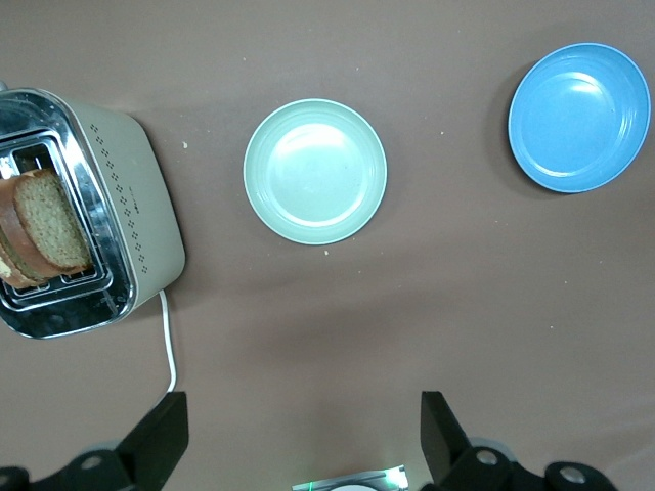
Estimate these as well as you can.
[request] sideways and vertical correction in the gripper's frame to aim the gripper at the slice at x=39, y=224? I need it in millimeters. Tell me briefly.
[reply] Go 264 millimeters to the left and 68 millimeters up.
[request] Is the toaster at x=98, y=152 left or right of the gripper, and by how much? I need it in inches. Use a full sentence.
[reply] With respect to the gripper tips, the lateral displacement of the toaster at x=98, y=152 is 9.1 inches to the left.
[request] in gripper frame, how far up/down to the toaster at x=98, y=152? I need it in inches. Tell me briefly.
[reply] Go 5.5 inches up.
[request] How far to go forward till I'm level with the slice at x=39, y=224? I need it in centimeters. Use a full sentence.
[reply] The fingertips would draw even with the slice at x=39, y=224 after a forward move of 21.2 centimeters.
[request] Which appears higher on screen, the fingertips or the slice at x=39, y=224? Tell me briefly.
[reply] In the photo, the slice at x=39, y=224 appears higher than the fingertips.
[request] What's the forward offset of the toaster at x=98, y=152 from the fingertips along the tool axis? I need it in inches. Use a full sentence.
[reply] Ignoring sideways offset, the toaster at x=98, y=152 is ahead of the fingertips along the gripper's pointing direction by 10.1 inches.
